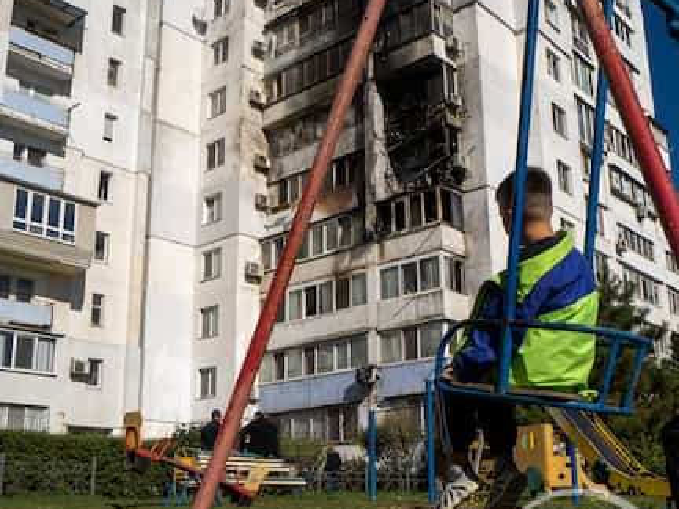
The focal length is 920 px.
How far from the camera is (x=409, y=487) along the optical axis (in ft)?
113

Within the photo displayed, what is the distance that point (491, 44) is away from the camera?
143 feet

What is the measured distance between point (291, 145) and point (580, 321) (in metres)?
43.0

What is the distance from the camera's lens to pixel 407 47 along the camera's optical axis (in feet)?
142

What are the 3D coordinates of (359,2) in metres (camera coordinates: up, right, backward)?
(13.02, 1.00, -46.74)

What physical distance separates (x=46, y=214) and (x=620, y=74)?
37544 millimetres

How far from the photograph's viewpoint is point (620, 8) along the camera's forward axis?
211 feet

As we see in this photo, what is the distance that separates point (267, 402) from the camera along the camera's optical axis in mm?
44973

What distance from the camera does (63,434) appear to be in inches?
1394

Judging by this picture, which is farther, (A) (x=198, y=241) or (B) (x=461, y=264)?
(A) (x=198, y=241)

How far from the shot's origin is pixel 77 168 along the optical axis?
145 feet

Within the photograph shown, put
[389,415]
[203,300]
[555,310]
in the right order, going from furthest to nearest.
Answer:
[203,300], [389,415], [555,310]

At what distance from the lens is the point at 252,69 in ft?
165

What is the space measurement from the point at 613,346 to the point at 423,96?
124ft

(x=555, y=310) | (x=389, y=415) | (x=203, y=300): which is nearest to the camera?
(x=555, y=310)

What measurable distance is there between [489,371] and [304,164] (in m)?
40.8

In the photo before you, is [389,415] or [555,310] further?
[389,415]

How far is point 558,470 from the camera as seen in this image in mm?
25507

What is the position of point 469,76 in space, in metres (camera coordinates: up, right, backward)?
(8.34, 6.01, -42.81)

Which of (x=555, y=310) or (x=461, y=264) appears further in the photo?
(x=461, y=264)

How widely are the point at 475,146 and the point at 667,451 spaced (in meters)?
34.8

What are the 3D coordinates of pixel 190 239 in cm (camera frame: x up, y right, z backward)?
(81, -795, -4850)

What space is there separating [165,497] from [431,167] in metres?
21.9
